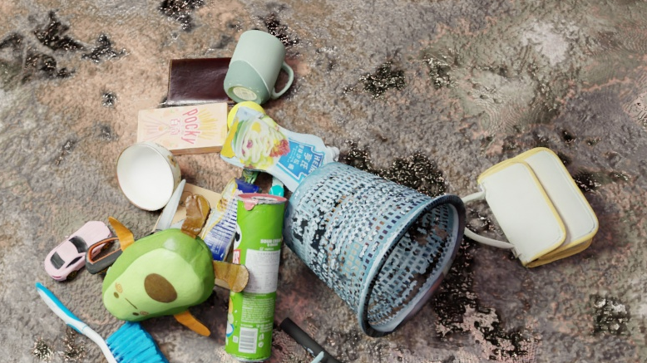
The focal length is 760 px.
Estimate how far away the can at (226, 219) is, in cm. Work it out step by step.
Opposite edges: (252, 183), (213, 259)
Actual size ≈ 13.2 cm
Size in pixels = √((252 - 213)² + (259 - 183)²) = 85 px
Depth = focal length × actual size / size in pixels = 760 × 13.2 / 85 = 118.0 cm
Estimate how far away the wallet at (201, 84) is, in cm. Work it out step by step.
Opposite edges: (164, 100), (230, 100)
Actual size ≈ 11.5 cm
Size in pixels = 230 - 164 = 66 px
Depth = focal length × actual size / size in pixels = 760 × 11.5 / 66 = 132.4 cm
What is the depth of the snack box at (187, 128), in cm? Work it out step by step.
Opposite edges: (136, 133), (226, 127)
Actual size ≈ 15.4 cm
Size in pixels = √((226 - 136)² + (133 - 127)²) = 90 px
Depth = focal length × actual size / size in pixels = 760 × 15.4 / 90 = 130.0 cm
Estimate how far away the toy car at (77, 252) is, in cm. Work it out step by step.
Opposite edges: (47, 273), (107, 226)
Actual size ≈ 12.5 cm
Size in pixels = √((107 - 47)² + (273 - 226)²) = 76 px
Depth = focal length × actual size / size in pixels = 760 × 12.5 / 76 = 125.0 cm
